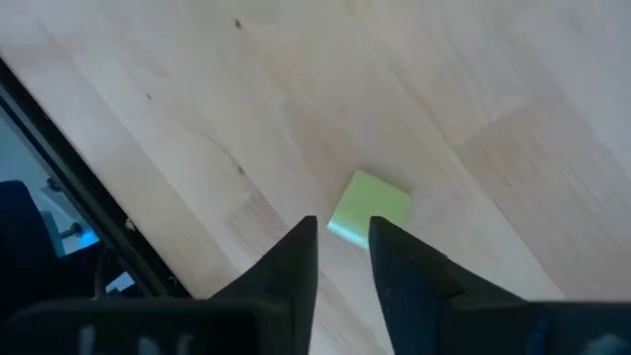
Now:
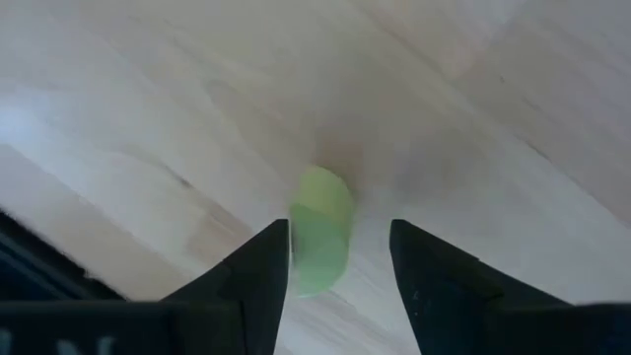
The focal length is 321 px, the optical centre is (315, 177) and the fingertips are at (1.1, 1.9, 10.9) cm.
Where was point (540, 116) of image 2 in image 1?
[509, 190]
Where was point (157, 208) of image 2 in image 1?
[211, 184]
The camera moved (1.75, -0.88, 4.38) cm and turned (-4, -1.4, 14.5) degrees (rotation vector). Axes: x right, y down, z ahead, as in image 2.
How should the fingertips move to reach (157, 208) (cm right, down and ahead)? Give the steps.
Match in image 1: (211, 184)
Lens distortion: small
Corrected for the turn = (211, 184) rotated by (4, 1.4, -14.5) degrees = (222, 186)
Disparity in x = 222 - 157 = 65 px
Pixels from centre = 222 - 315 = -93 px
Depth = (focal length * move right - pixels from centre * move ahead) / disparity = (321 * 1.75 - (-93) * 4.38) / 65 = (561.75 - (-407.34)) / 65 = 969.09 / 65 = 14.9 cm
Right of the camera = (x - centre x) * depth / focal length = (157 - 315) * 14.9 / 321 = -7.3 cm
Down from the camera = (y - centre y) * depth / focal length = (208 - 177) * 14.9 / 321 = 1.4 cm
Offset = (right, down, depth) - fingertips = (-7.3, 1.4, 14.9) - (1.1, 1.9, 10.9) = (-8.4, -0.5, 4.0) cm
Between the fingers? no
